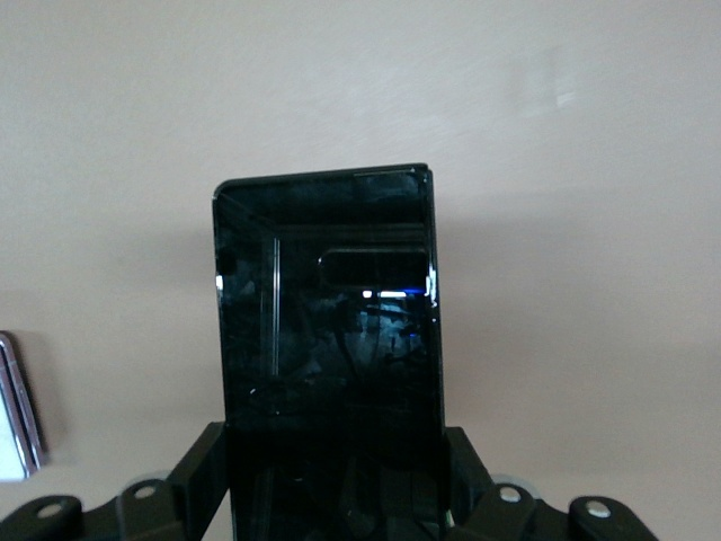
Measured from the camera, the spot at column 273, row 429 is 13.8 centimetres away.
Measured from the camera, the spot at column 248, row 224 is 13.6 centimetres away.
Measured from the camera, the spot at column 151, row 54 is 20.7 centimetres away.
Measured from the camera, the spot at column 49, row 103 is 21.4 centimetres away.
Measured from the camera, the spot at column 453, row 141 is 21.2 centimetres away.
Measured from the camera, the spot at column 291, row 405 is 13.7 centimetres away.
